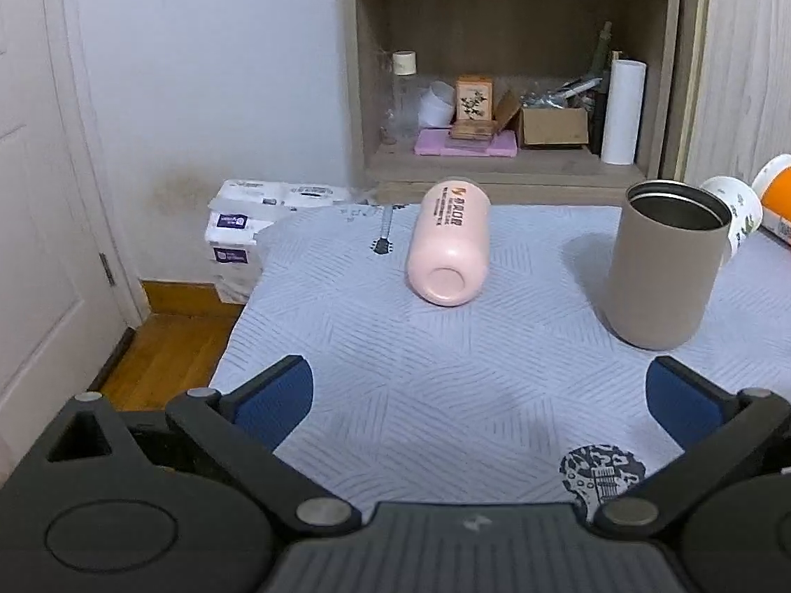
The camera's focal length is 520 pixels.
Q1. Along the horizontal axis of the image, is the pink bottle left or right of the taupe tumbler?
A1. left

Q2. Is the width of the pink bottle too great for fingers that open to 1 inch? Yes or no?
A2. yes

